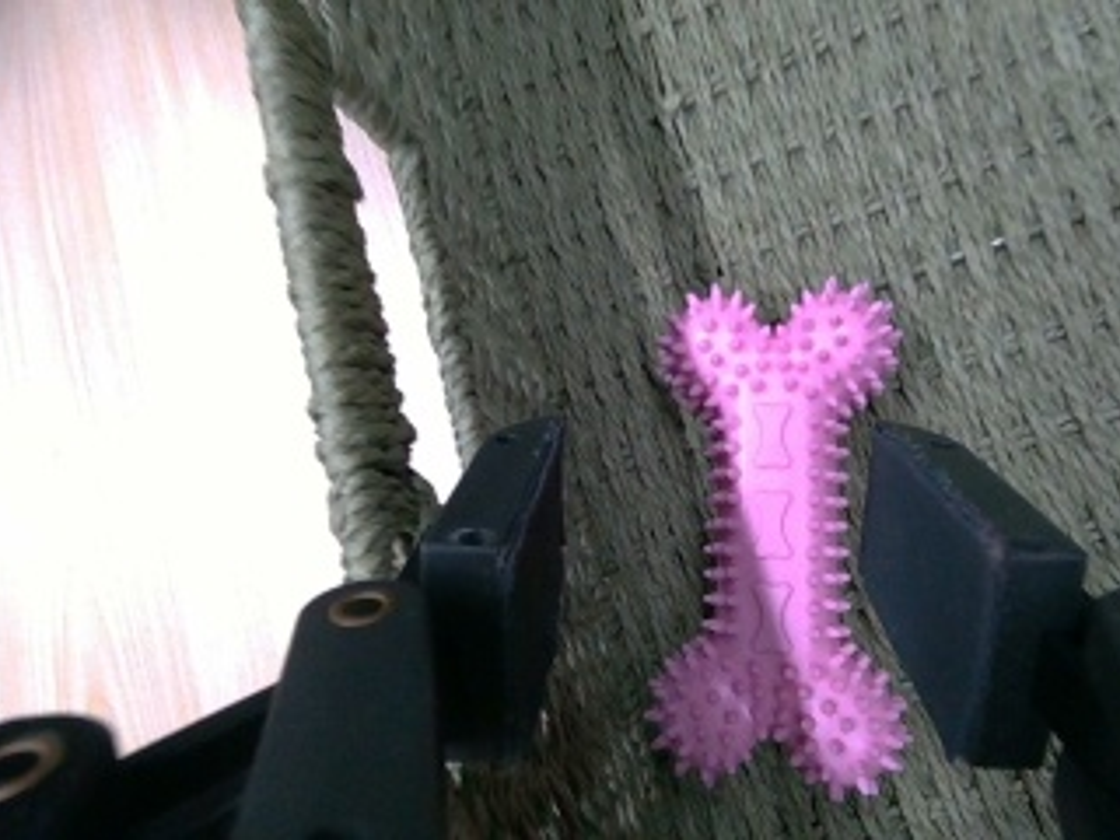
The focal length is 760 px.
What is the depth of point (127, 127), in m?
0.275
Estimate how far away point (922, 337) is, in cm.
20.1
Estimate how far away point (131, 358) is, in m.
0.259
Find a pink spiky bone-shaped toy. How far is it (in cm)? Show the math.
Pixel: (778, 526)
Opposite edges: (768, 325), (779, 745)
Size in the image = sqrt((779 - 768)**2 + (745 - 325)**2) = 420 px
Physical size ~ 9.5 cm
Distance = focal length * physical size / size in the image = 760 * 9.5 / 420 = 17.2 cm
